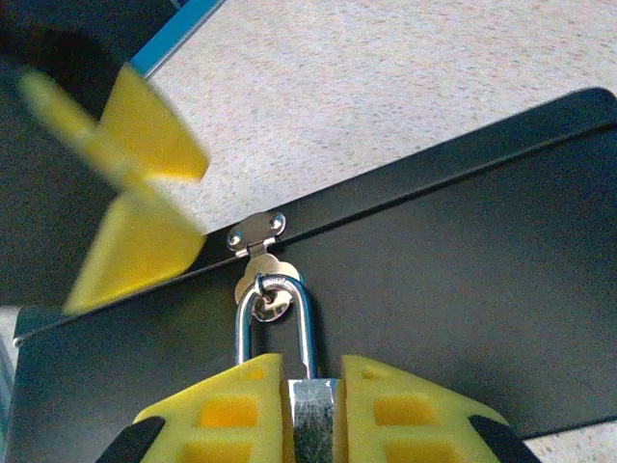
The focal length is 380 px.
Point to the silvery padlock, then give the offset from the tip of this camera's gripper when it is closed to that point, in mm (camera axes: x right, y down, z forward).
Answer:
(315, 405), offset (0, 0, -16)

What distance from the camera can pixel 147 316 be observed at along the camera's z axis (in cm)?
13.7

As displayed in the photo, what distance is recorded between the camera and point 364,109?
0.376 metres

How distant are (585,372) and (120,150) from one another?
0.677ft

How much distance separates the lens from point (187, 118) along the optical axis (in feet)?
1.545

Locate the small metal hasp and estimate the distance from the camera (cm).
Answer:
[258,234], 13.3 cm

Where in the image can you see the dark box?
[463,309]

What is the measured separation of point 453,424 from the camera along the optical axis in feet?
0.199

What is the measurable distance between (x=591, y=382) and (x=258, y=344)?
3.40 inches

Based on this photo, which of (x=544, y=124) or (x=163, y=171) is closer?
(x=544, y=124)

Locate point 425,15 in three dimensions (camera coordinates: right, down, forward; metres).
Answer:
(0.124, -0.236, 0.402)

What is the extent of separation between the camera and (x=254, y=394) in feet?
0.237

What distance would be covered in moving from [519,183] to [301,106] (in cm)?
33.1

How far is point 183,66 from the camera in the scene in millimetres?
525

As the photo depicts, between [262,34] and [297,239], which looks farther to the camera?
[262,34]

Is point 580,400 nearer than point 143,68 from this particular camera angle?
Yes

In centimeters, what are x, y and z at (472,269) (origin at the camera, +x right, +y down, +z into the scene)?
(4.6, 1.0, 10.5)

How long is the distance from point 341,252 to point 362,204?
0.056ft

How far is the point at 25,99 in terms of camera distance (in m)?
0.080

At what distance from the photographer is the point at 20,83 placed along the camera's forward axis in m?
0.084
